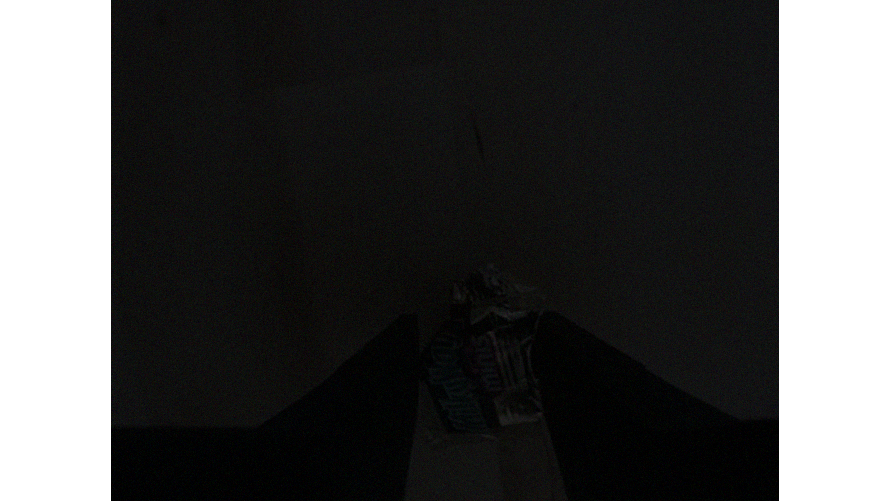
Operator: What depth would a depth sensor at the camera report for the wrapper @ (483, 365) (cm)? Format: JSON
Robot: {"estimate_cm": 9.8}
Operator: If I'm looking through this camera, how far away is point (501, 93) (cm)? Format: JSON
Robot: {"estimate_cm": 10.6}
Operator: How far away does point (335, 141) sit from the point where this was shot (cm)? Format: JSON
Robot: {"estimate_cm": 10.5}
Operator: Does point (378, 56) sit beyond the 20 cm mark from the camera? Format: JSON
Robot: {"estimate": false}
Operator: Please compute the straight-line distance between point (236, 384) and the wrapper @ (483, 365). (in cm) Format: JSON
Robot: {"estimate_cm": 6.6}
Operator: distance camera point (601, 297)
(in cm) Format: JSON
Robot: {"estimate_cm": 11.8}
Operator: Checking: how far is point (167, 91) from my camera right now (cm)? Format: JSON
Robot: {"estimate_cm": 9.9}
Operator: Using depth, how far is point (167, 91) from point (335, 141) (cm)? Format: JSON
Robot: {"estimate_cm": 3.9}
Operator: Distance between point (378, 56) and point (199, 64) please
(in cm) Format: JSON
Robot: {"estimate_cm": 4.1}
